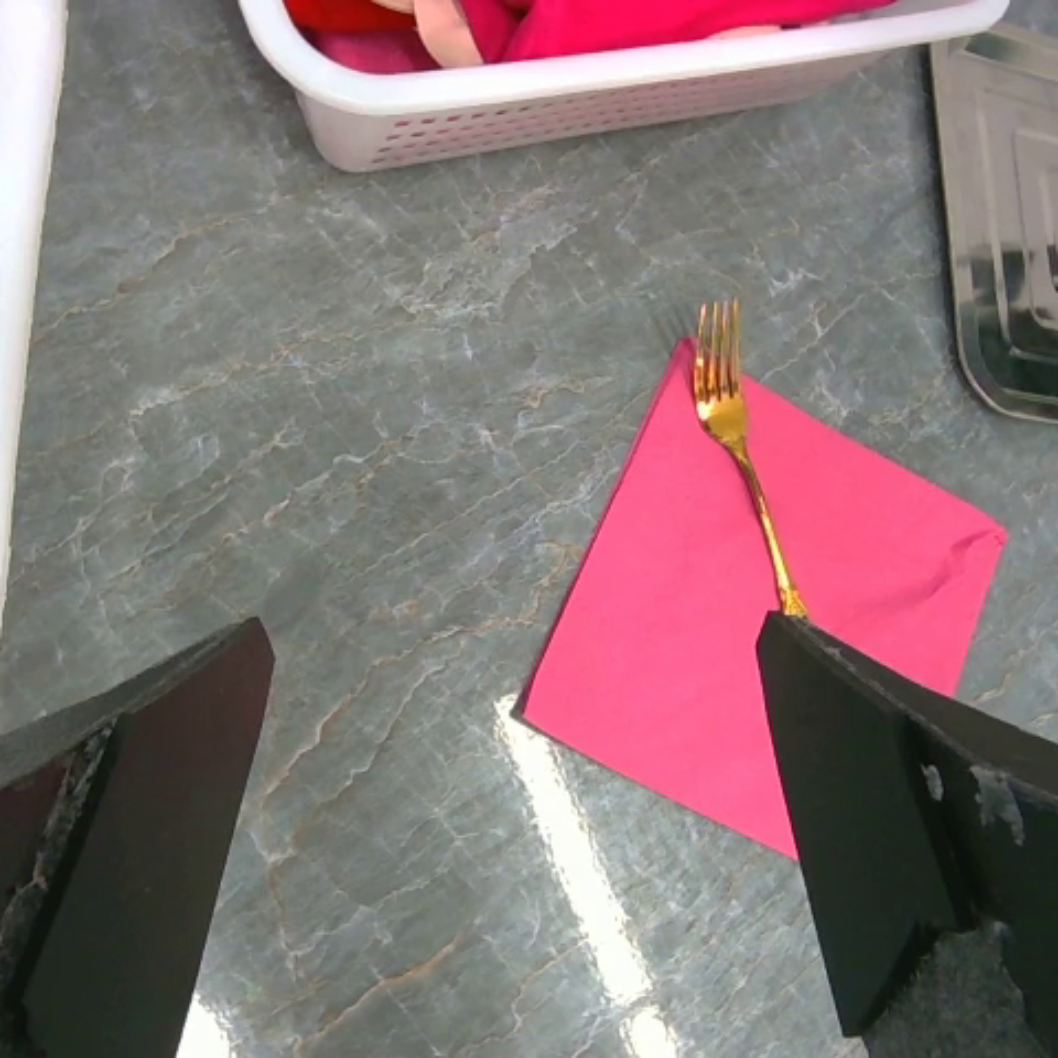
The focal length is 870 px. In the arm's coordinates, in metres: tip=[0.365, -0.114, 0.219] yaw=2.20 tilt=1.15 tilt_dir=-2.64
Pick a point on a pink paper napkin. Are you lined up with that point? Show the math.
Pink paper napkin: pixel (649, 671)
Going straight down, the gripper lands at: (369, 703)
Offset right in the image ≈ 0.121 m
Offset up in the image ≈ 0.016 m
Image right, in the arm's axes = (cos(yaw), sin(yaw)) = (cos(2.20), sin(2.20)) = (-0.589, 0.808)
Image up, in the arm's axes = (-sin(yaw), cos(yaw)) = (-0.808, -0.589)
Move = offset right · image right + offset up · image up = 0.121 · (-0.589, 0.808) + 0.016 · (-0.808, -0.589) = (-0.084, 0.088) m
Target = tip + move = (0.365, -0.114) + (-0.084, 0.088) = (0.281, -0.026) m
Distance to move = √((-0.084)² + 0.088²) = 0.122 m
Lined up (within 0.02 m)? 0.122 ≥ 0.02, so no
